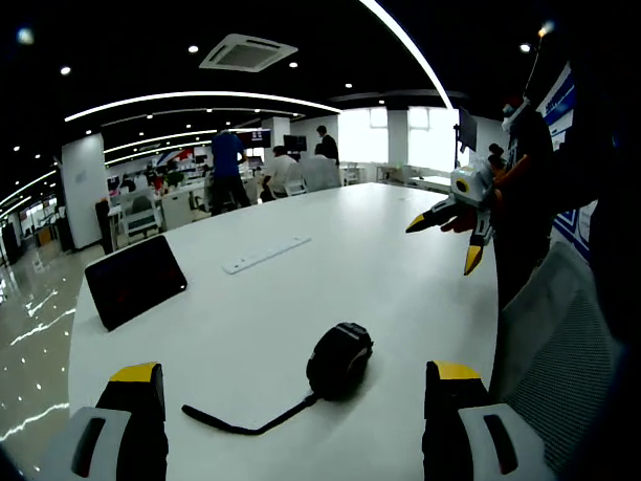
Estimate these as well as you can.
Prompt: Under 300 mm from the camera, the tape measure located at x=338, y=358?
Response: Yes.

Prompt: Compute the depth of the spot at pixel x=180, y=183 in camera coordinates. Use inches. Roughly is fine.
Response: 118 in.

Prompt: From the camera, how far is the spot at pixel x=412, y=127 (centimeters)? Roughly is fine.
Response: 506 cm.

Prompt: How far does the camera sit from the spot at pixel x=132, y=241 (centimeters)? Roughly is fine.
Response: 210 cm.

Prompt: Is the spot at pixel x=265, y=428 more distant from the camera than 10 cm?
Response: Yes.

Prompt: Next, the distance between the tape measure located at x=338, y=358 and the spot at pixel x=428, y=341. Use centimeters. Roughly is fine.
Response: 19 cm.

